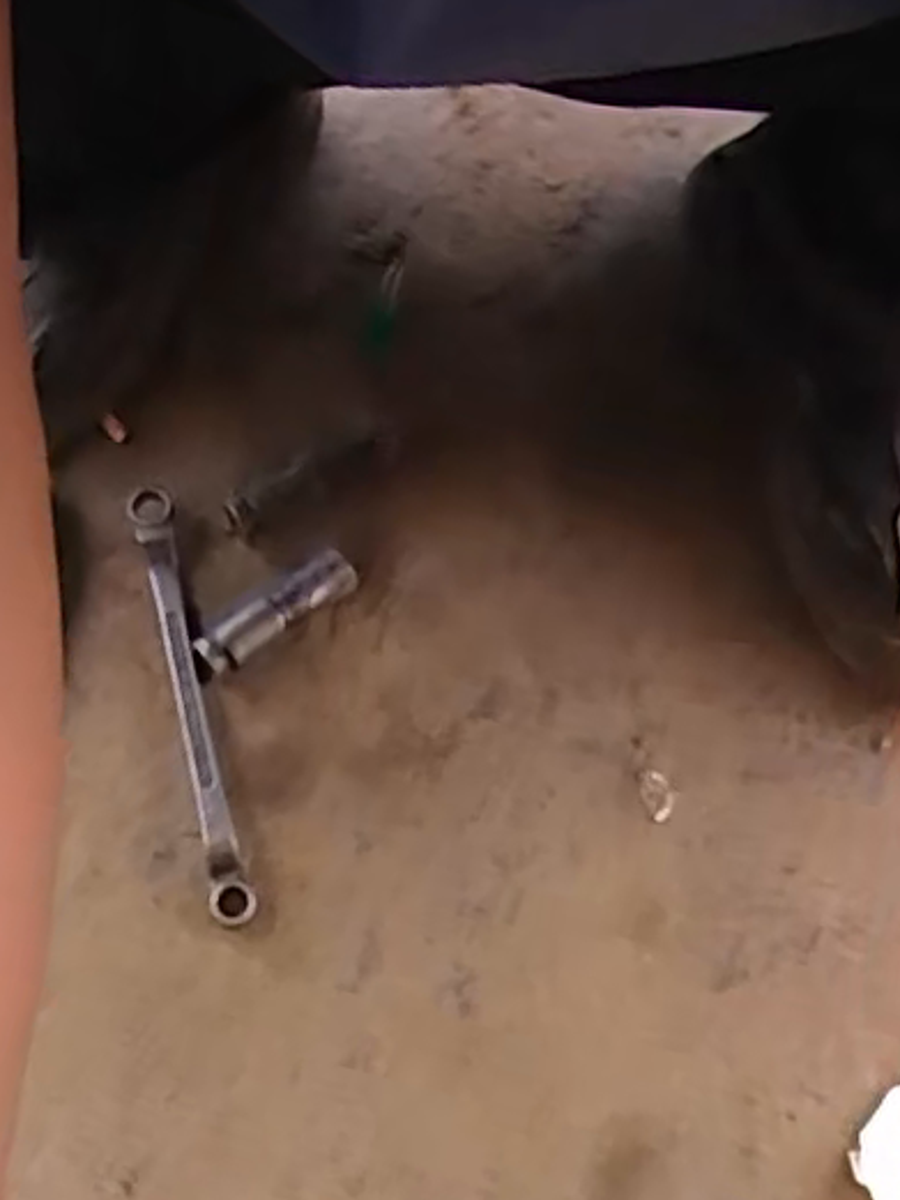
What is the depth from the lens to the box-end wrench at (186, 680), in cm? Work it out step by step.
Edges: (144, 489), (238, 927)
Real size across the view ≈ 19.1 cm
Size in the image = sqrt((238 - 144)^2 + (927 - 489)^2) = 448 px
Focal length ≈ 1290 px
Depth = focal length * real size / size in the image = 1290 * 19.1 / 448 = 55.0 cm
